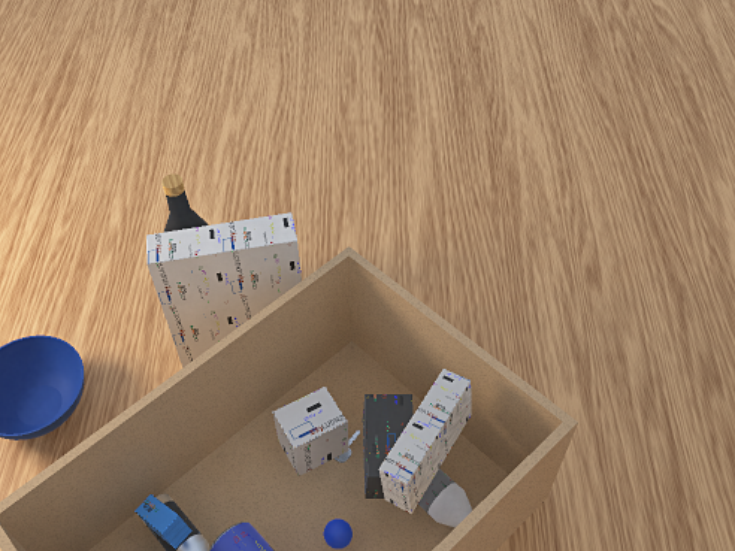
Question: Estimate the distance that separates the bowl located at x=26, y=387 and the box located at x=426, y=441. (in metres)
Answer: 0.70 m.

Question: For this image, is the bowl located at x=26, y=387 less than 0.9 m away from the camera? (Y/N)
Answer: N.

Question: Given the box located at x=426, y=441 and the point at x=142, y=287, return the one closer to the camera.
Answer: The box located at x=426, y=441.

Question: Depth check: which is nearer the camera, the point at x=448, y=36 or the point at x=203, y=442?
Answer: The point at x=203, y=442.

Question: Compute the depth of the point at x=266, y=441 in camera coordinates. (in metres)
Answer: 1.20 m.

Question: In this picture, how far from the camera is the point at x=534, y=299? (in metres)
Answer: 1.37 m.

Question: Guess how far the point at x=102, y=414 is from the lens. (in metres)
Answer: 1.23 m.

